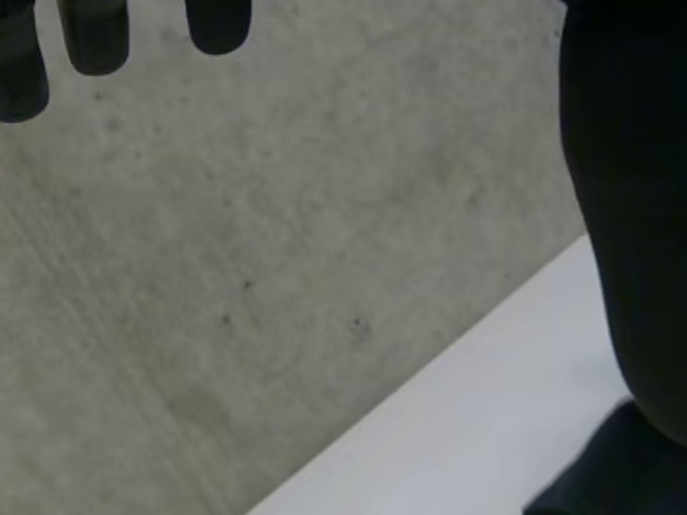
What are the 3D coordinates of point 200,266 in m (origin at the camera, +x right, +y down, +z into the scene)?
(-0.130, 0.008, 0.684)

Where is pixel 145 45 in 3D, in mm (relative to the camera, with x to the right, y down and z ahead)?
(-181, -192, 701)

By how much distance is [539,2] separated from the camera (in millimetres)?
952

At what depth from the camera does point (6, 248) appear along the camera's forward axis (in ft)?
1.98

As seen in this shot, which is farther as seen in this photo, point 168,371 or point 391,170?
point 391,170

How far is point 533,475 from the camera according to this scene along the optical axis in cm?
45.6

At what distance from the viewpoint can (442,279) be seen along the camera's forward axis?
809 mm

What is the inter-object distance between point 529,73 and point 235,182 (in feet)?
1.29

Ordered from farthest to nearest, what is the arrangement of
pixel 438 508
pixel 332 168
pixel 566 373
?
pixel 332 168
pixel 566 373
pixel 438 508

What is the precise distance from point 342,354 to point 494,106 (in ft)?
1.12

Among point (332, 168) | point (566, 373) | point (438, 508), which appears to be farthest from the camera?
point (332, 168)

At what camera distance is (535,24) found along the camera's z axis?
0.94m

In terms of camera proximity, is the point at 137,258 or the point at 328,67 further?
the point at 328,67

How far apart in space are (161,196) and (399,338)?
27.2cm

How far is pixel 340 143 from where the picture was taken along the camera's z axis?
78.2 cm

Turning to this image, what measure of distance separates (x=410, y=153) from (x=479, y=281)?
0.500 ft

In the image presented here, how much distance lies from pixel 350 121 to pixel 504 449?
1.315ft

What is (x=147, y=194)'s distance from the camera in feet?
2.21

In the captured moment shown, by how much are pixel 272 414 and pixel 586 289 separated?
301 millimetres

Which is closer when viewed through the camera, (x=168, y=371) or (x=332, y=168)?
(x=168, y=371)

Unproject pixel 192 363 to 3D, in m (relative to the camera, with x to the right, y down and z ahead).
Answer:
(-0.133, 0.094, 0.662)

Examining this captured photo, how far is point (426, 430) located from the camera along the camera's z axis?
2.004ft

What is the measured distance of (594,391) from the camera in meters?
0.51
